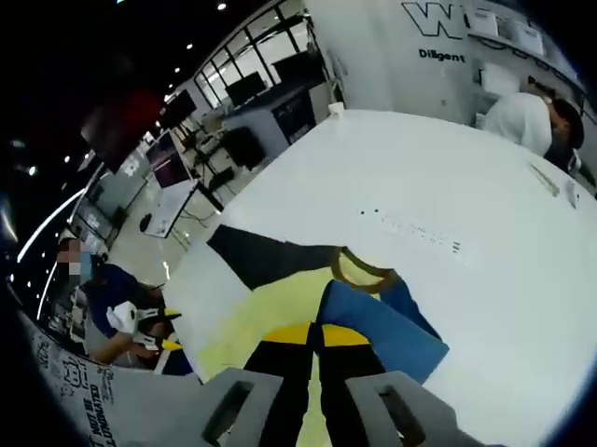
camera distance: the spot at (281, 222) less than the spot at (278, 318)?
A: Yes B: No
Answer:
B
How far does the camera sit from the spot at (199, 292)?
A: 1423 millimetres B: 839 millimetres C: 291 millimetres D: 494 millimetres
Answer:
D
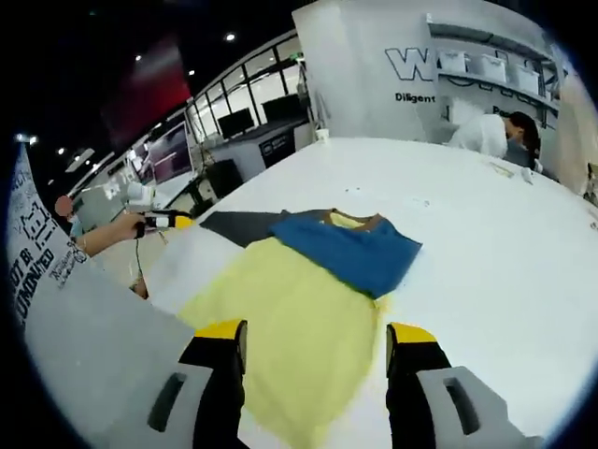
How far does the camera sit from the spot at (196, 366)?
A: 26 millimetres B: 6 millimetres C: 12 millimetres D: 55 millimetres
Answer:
D
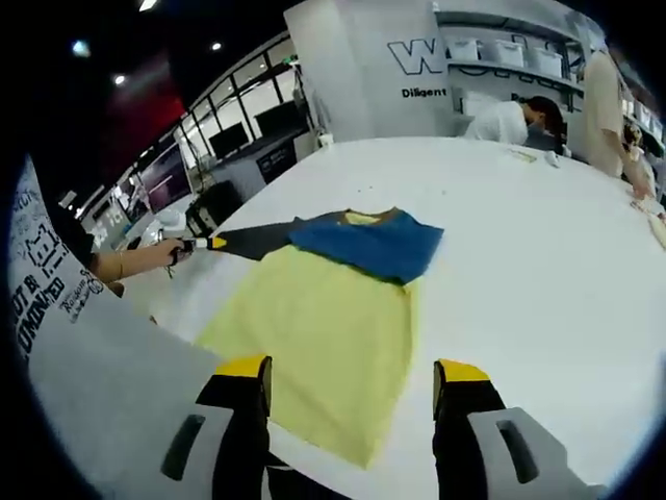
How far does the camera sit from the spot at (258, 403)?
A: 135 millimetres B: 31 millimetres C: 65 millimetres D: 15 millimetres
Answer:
C
